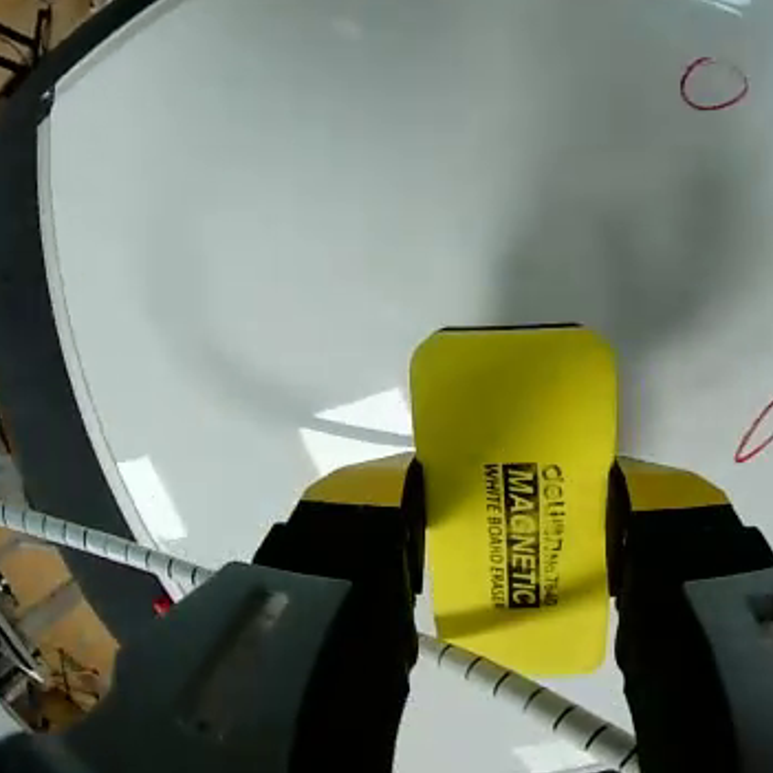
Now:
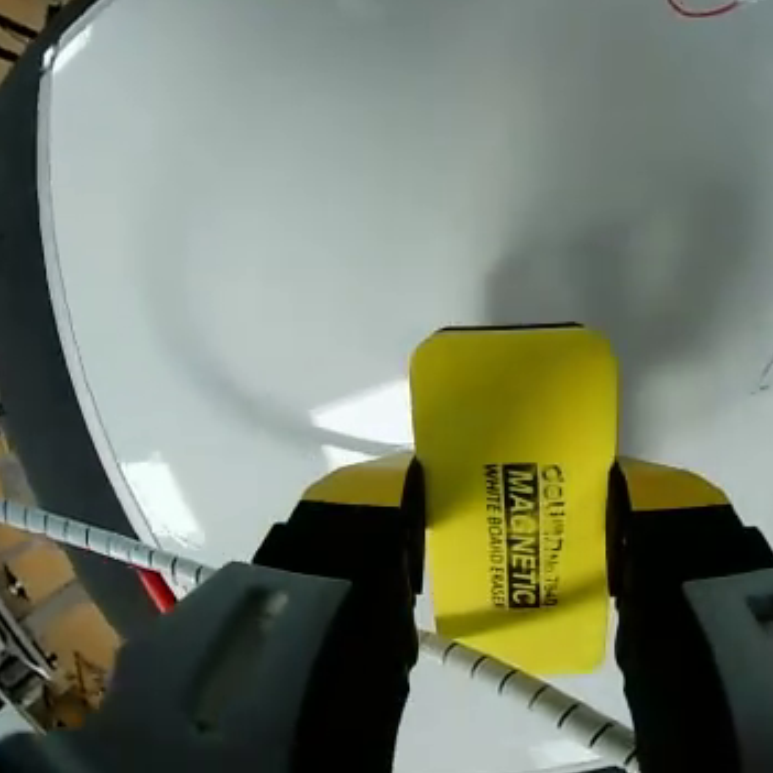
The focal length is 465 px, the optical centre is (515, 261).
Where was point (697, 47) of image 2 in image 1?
[697, 91]
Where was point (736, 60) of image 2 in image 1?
[734, 103]
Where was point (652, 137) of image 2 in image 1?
[655, 183]
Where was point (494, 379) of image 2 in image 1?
moved
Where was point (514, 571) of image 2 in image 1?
moved
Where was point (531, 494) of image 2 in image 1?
moved
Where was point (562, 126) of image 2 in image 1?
[570, 174]
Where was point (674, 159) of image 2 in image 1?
[675, 203]
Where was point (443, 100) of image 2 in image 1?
[456, 148]
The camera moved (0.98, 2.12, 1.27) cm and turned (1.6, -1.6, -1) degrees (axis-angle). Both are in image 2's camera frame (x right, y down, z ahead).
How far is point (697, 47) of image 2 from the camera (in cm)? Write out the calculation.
Same point in image 1: (697, 91)
Lens distortion: too large to triangulate
Estimated depth ≈ 16.5 cm
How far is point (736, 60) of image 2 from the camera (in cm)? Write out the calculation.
Same point in image 1: (734, 103)
Lens distortion: too large to triangulate
Estimated depth ≈ 16.5 cm
